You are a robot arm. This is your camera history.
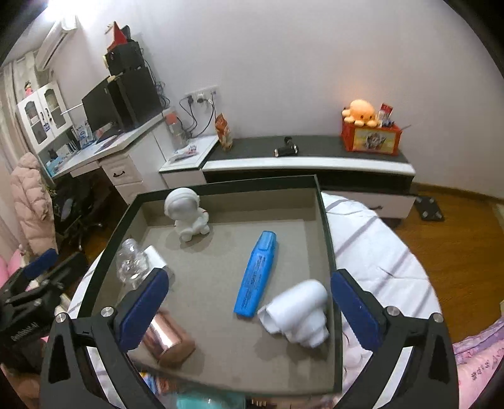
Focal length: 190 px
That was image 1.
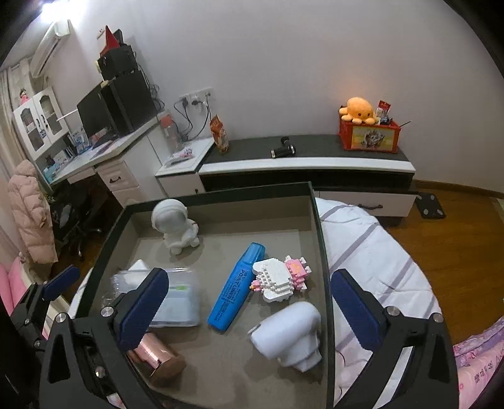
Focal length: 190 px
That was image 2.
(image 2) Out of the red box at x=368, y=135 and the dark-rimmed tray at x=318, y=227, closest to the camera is the dark-rimmed tray.
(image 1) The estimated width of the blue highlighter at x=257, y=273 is 2.7 cm.
